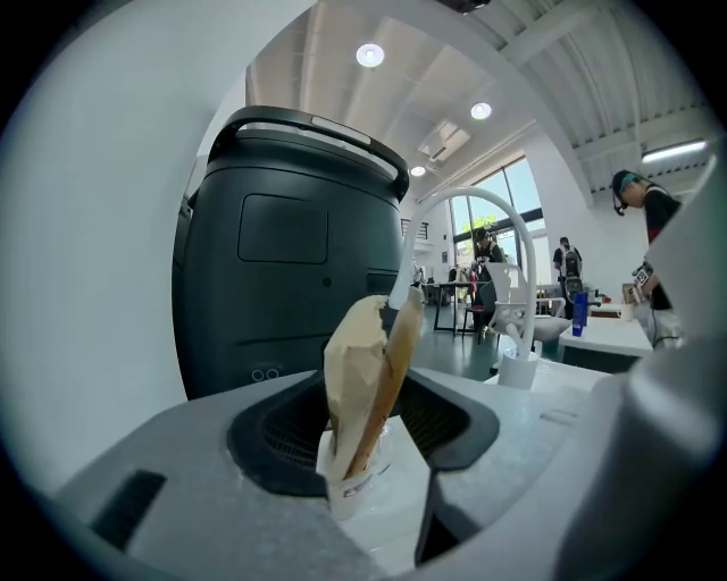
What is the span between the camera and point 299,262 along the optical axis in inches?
11.44

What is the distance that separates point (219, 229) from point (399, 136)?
20.688 ft

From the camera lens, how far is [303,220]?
0.294m

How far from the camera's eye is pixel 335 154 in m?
0.329

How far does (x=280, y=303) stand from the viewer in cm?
27.4

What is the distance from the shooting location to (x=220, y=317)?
9.10 inches

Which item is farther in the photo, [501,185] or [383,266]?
[501,185]

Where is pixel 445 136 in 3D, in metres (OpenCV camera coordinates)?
(2.384, -4.422, 3.751)

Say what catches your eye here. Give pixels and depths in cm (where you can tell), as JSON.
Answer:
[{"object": "tan paper wrapper", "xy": [350, 353]}, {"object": "brown-handled toothbrush", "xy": [385, 376], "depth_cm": 7.0}, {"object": "small pale cup", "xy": [354, 482]}]

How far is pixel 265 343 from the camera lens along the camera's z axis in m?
0.261

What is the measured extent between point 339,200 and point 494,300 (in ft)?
6.096

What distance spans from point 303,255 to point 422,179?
7.550m

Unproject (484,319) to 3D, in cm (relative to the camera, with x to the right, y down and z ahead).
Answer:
(139.0, 37.1, 172.9)

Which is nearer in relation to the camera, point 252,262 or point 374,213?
point 252,262

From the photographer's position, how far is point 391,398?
72 mm

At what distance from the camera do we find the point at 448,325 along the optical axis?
255.8 cm

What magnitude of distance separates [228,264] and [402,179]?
0.450 meters

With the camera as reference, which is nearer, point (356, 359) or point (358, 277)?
point (356, 359)
